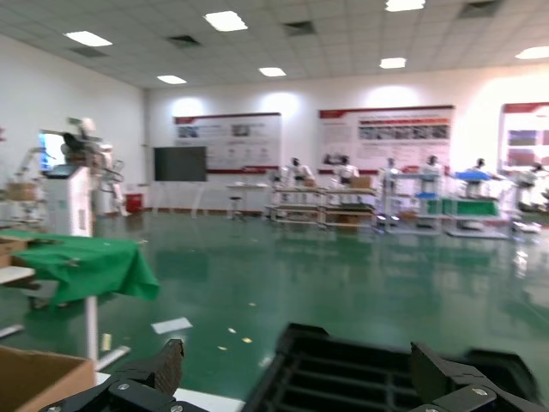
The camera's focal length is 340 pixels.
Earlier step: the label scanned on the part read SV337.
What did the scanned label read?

The scanned label read SV337.

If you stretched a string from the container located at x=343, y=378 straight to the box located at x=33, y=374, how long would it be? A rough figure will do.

Approximately 0.4 m.

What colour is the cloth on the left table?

The cloth is green.

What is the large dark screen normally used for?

It is normally used for displaying images, videos or presentations.

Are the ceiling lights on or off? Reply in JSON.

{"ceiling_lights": "on"}

